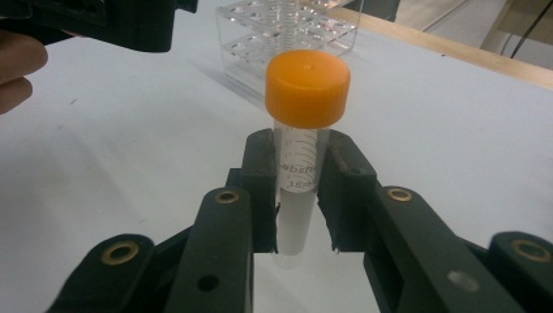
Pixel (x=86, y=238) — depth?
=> About 0.193 m from the camera.
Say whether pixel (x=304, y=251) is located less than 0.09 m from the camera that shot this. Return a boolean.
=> false
